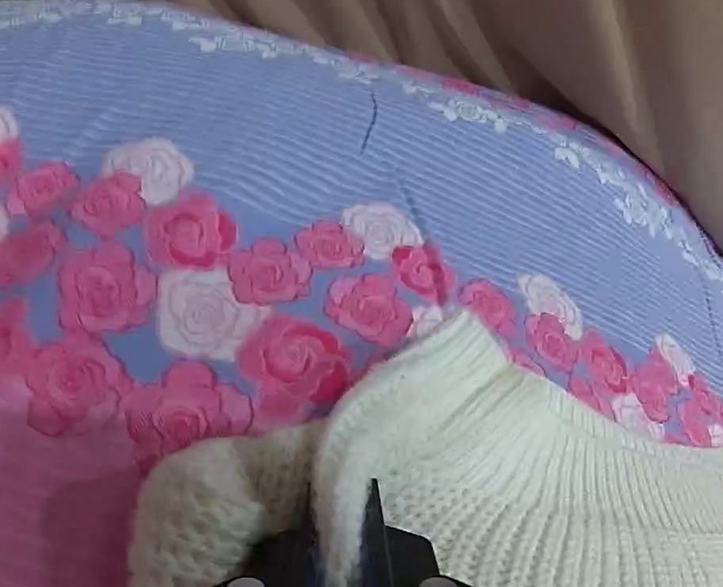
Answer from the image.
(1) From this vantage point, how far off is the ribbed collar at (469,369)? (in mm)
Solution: 171
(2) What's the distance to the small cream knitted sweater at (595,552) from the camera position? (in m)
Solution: 0.139
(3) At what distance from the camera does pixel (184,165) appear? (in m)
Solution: 0.186
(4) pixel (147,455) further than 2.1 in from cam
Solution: yes
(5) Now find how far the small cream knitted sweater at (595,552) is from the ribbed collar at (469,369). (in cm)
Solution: 8.2
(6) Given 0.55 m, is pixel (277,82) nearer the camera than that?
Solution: yes
